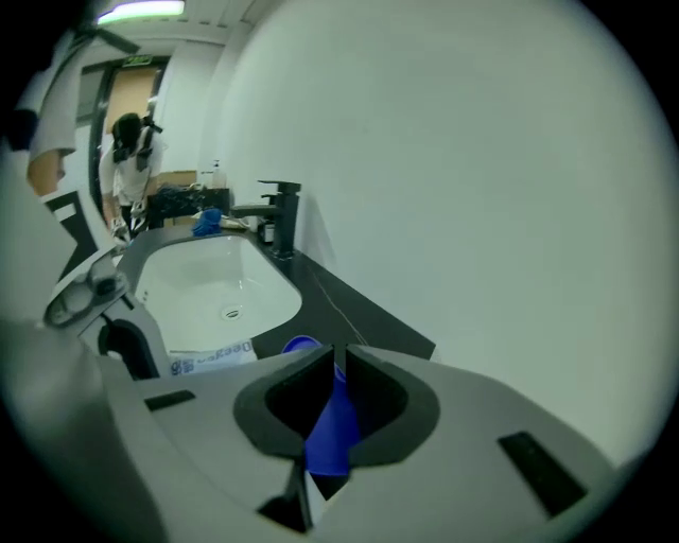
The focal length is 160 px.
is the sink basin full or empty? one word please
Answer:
empty
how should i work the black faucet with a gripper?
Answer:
nudge the lever on top gently and avoid knocking the spout or pushing hard on the body.
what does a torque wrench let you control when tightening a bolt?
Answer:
how much turning force is applied
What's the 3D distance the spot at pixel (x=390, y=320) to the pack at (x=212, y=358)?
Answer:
25.3 cm
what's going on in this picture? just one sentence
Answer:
a gripper with dark fingers is in front of something blue near a white sink with a black faucet on a dark countertop, with people in the background.
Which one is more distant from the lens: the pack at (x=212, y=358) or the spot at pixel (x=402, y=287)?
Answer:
the spot at pixel (x=402, y=287)
